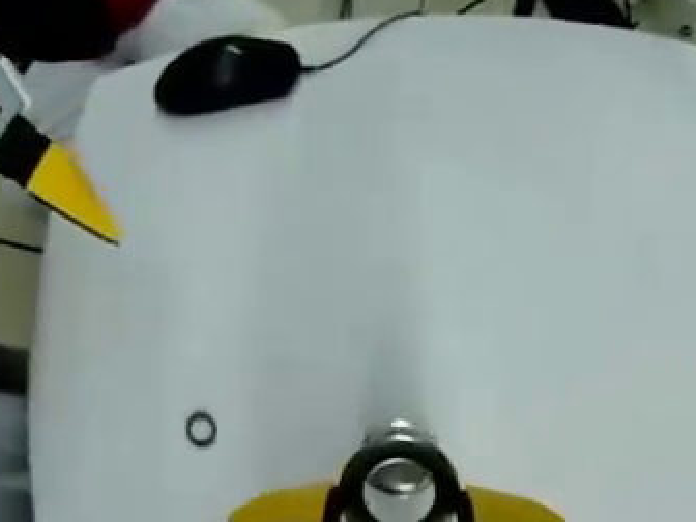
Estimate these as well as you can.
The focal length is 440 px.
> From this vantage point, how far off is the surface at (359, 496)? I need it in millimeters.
Roughly 120 mm from the viewpoint.
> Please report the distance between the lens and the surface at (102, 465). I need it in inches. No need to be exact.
Roughly 8 in.
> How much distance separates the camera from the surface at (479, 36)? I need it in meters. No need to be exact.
Roughly 0.31 m.
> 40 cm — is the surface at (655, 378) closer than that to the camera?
yes
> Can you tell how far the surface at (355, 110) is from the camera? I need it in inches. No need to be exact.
I'd say 11 in.
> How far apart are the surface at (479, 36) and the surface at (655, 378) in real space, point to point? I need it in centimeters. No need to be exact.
roughly 28 cm
